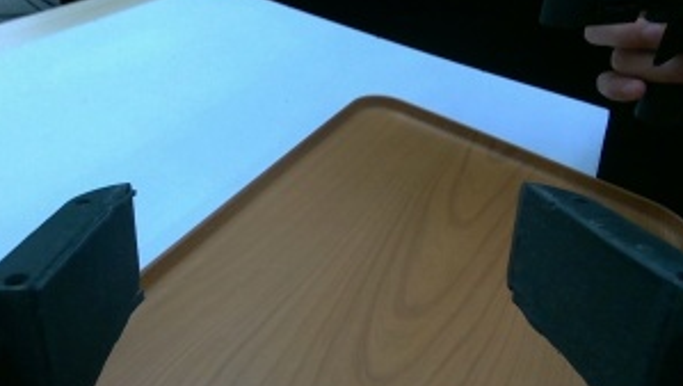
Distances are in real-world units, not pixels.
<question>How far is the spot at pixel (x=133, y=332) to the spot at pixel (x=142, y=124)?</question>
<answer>19.8 centimeters</answer>
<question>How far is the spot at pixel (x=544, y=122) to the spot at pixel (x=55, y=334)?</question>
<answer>49.5 centimeters</answer>
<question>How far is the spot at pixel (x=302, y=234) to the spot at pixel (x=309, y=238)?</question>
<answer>0.5 centimeters</answer>
